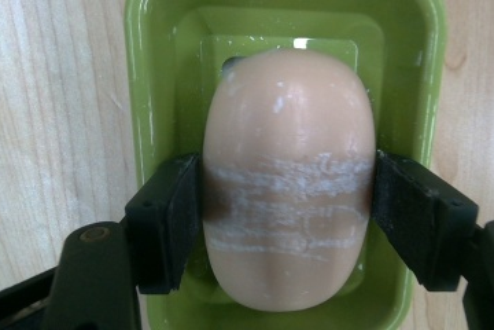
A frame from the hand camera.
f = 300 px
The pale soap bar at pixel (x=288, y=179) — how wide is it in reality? 4.7 cm
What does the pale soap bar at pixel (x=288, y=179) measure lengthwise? 7.4 cm
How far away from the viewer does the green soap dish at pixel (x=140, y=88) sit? 8.3 cm
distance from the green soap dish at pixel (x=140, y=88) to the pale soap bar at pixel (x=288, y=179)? 4.9 cm
